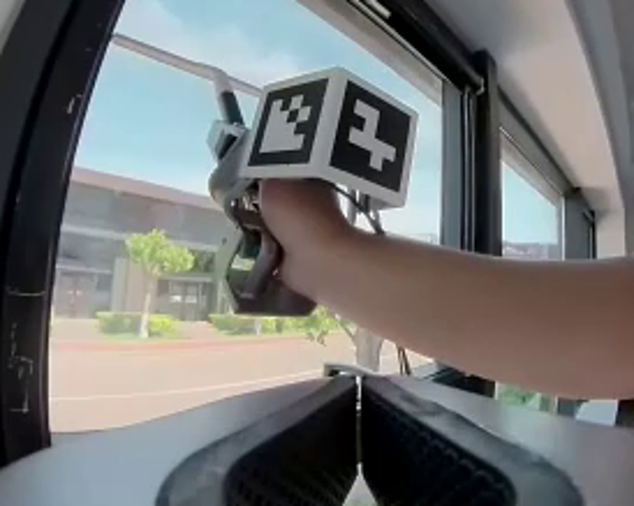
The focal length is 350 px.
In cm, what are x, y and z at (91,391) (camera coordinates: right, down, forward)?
(-26.4, 16.7, 37.4)

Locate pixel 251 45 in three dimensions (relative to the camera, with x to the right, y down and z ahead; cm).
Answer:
(-11.2, -32.8, 49.7)

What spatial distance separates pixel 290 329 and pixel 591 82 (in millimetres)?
1167

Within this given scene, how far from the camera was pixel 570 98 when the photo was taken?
965mm

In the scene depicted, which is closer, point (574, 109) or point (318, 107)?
point (318, 107)

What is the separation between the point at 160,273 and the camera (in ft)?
1.426

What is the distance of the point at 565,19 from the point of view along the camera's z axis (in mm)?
619

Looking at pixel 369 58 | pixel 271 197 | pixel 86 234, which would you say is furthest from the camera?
pixel 369 58

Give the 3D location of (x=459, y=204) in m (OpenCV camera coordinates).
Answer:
(0.351, -0.116, 0.813)

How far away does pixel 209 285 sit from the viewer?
0.478 m

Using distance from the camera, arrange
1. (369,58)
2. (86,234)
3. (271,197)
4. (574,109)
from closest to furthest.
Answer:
(271,197), (86,234), (369,58), (574,109)

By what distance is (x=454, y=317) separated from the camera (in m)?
0.207

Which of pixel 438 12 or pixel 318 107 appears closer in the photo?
pixel 318 107

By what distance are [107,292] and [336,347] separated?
0.389 metres

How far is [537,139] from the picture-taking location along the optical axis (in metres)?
1.338

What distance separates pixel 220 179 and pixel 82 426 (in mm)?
353

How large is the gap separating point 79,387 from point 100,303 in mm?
100

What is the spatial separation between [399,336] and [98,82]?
42.8 centimetres

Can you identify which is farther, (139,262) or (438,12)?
(438,12)

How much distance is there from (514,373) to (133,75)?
50.7 centimetres

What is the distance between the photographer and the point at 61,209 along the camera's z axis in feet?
0.896

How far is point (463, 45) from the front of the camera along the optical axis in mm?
817

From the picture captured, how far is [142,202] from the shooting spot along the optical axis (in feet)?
1.360
